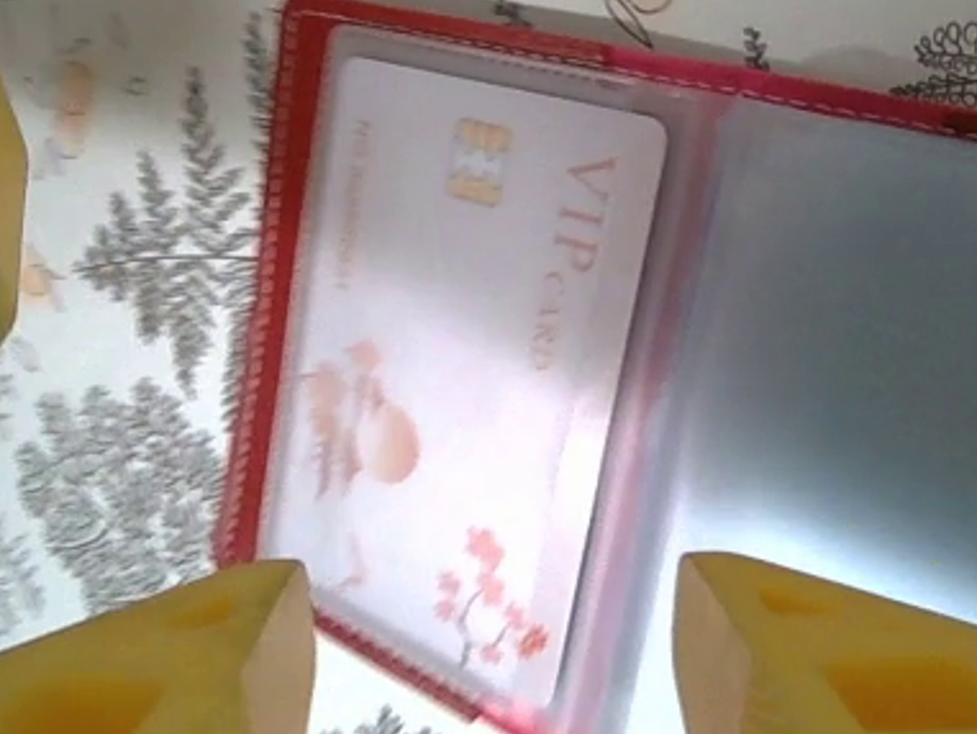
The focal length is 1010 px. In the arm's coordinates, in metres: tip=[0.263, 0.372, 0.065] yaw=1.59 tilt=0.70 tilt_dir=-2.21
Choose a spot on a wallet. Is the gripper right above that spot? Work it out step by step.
Wallet: at (609, 311)
Going straight down, the gripper lands at: (695, 471)
Gap right in the picture ≈ -0.011 m
Gap up in the picture ≈ 0.021 m
Picture right, in the arm's axes = (cos(yaw), sin(yaw)) = (cos(1.59), sin(1.59)) = (-0.019, 1.000)
Picture up, in the arm's axes = (-sin(yaw), cos(yaw)) = (-1.000, -0.019)
Move = gap right × picture right + gap up × picture up = -0.011 × (-0.019, 1.000) + 0.021 × (-1.000, -0.019) = (-0.021, -0.011) m
Target = tip + move = (0.263, 0.372) + (-0.021, -0.011) = (0.242, 0.361) m
Length of the move = √((-0.021)² + (-0.011)²) = 0.024 m
Lined up (within 0.02 m)? 0.024 ≥ 0.02, so no
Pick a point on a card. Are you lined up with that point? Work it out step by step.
Card: at (478, 227)
Going straight down, the gripper lands at: (695, 471)
Gap right in the picture ≈ -0.030 m
Gap up in the picture ≈ 0.033 m
Picture right, in the arm's axes = (cos(yaw), sin(yaw)) = (cos(1.59), sin(1.59)) = (-0.019, 1.000)
Picture up, in the arm's axes = (-sin(yaw), cos(yaw)) = (-1.000, -0.019)
Move = gap right × picture right + gap up × picture up = -0.030 × (-0.019, 1.000) + 0.033 × (-1.000, -0.019) = (-0.032, -0.031) m
Target = tip + move = (0.263, 0.372) + (-0.032, -0.031) = (0.231, 0.341) m
Length of the move = √((-0.032)² + (-0.031)²) = 0.045 m
Lined up (within 0.02 m)? 0.045 ≥ 0.02, so no
